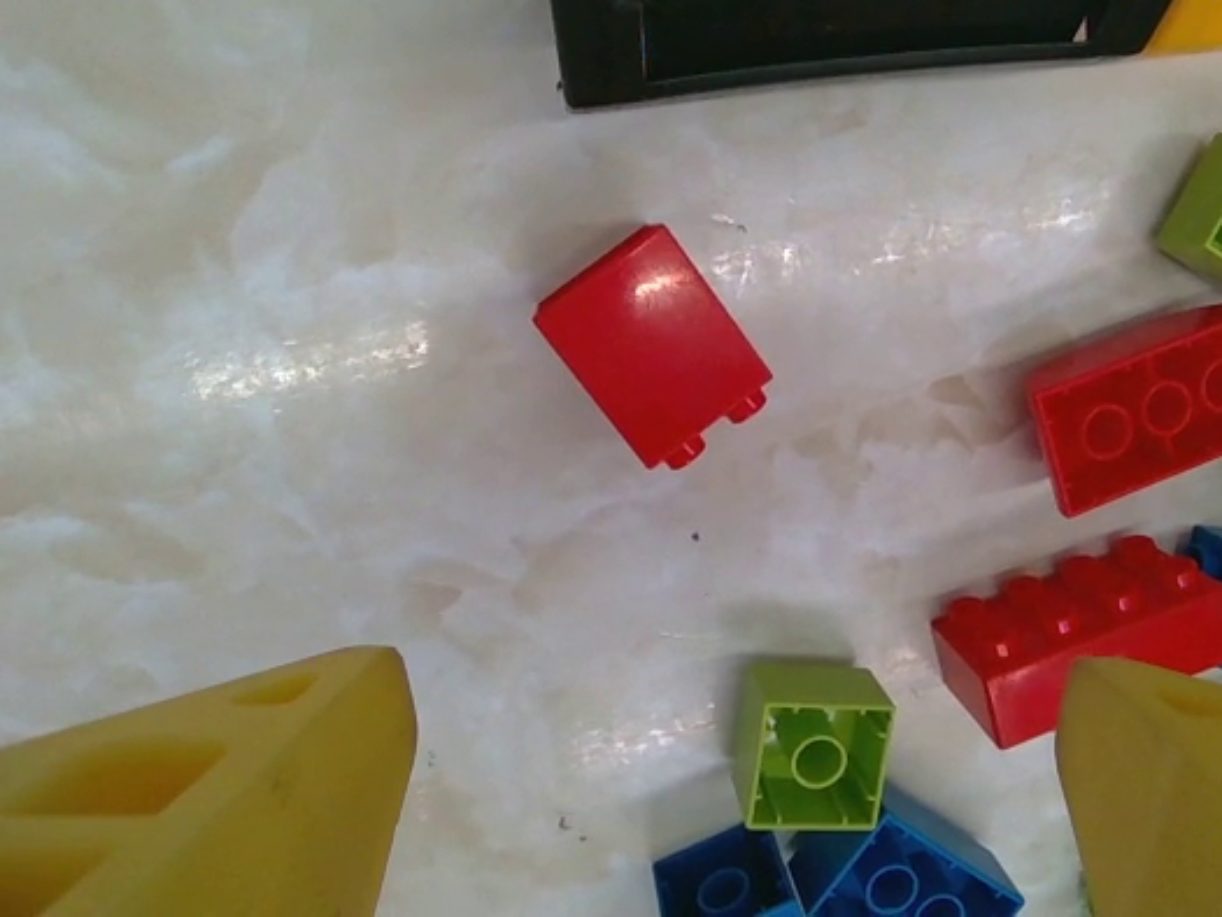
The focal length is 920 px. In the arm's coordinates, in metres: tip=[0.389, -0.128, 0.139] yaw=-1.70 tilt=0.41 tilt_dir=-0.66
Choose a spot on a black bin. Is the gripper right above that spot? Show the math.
Black bin: at (815, 33)
Where the gripper would land: (623, 455)
Error right in the picture ≈ 0.034 m
Error up in the picture ≈ 0.088 m
Picture right, in the arm's axes = (cos(yaw), sin(yaw)) = (cos(-1.70), sin(-1.70)) = (-0.129, -0.992)
Picture up, in the arm's axes = (-sin(yaw), cos(yaw)) = (0.992, -0.129)
Move = error right × picture right + error up × picture up = 0.034 × (-0.129, -0.992) + 0.088 × (0.992, -0.129) = (0.083, -0.045) m
Target = tip + move = (0.389, -0.128) + (0.083, -0.045) = (0.472, -0.173) m
Length of the move = √(0.083² + (-0.045)²) = 0.094 m
Lined up (within 0.02 m)? 0.094 ≥ 0.02, so no
